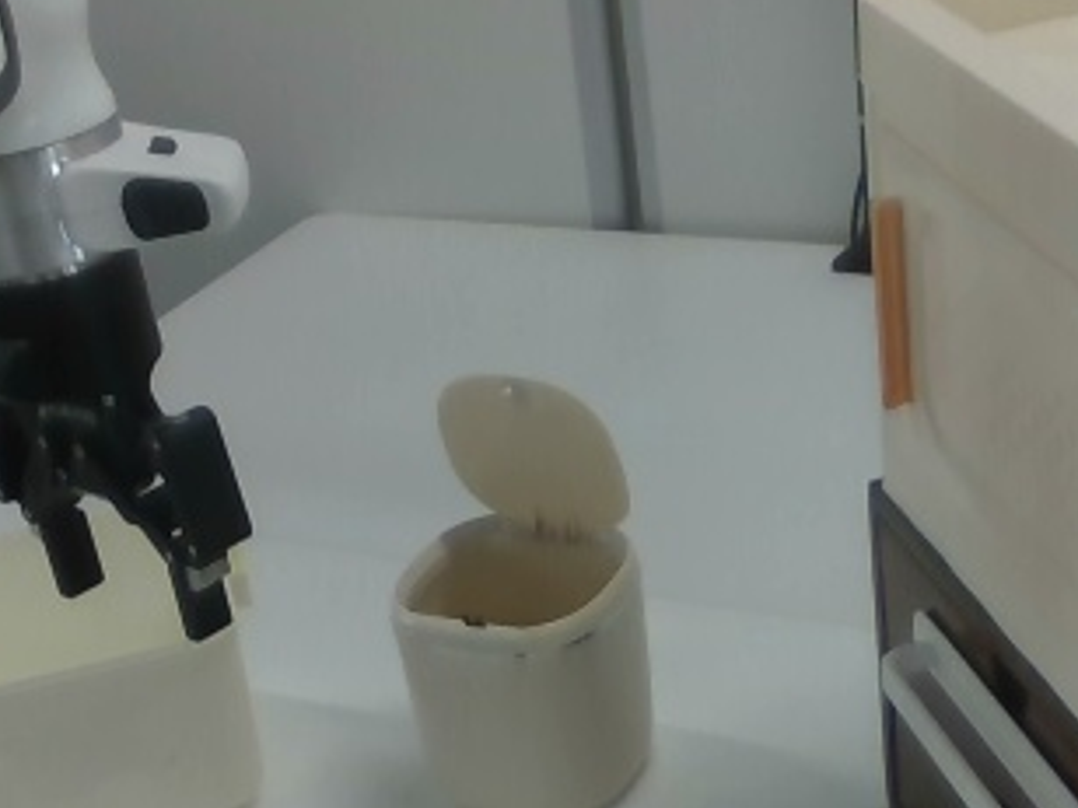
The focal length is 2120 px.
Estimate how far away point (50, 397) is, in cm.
85.3
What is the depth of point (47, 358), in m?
0.845
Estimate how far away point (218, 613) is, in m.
0.904
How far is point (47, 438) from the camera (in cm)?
89.3
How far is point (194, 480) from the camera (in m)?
0.857
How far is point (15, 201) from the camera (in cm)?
80.7
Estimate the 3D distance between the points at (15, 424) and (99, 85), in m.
0.171
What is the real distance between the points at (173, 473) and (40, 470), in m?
0.091
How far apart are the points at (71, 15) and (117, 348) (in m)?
0.128
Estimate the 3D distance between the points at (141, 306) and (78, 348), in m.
0.035
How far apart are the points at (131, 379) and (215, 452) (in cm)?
4.5
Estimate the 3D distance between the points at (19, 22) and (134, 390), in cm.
15.1
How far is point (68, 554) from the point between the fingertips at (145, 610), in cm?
4.8
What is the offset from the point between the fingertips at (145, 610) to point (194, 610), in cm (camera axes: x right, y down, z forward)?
2.9, 0.2, -4.4
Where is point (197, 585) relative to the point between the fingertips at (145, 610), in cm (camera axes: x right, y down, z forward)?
3.2, -0.8, -5.2
